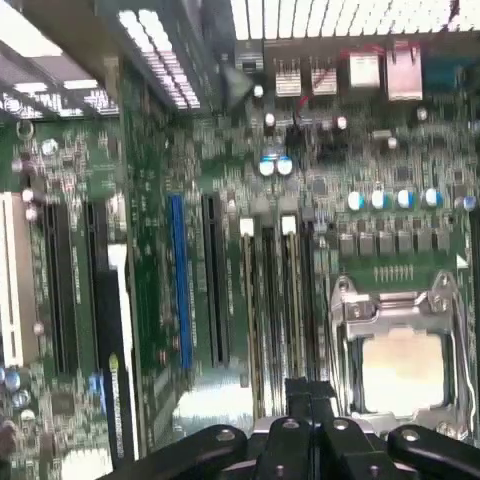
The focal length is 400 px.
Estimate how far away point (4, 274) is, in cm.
19.5
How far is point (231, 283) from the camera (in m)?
0.212
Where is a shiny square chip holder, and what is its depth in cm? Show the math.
Position in the image: (399, 351)
Opposite edges: (332, 360), (467, 354)
Size in the image = √((467 − 332)² + (360 − 354)²) = 135 px
Real size ≈ 7.5 cm
Depth = focal length × real size ÷ size in the image = 400 × 7.5 ÷ 135 = 22.2 cm
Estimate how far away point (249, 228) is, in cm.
19.6
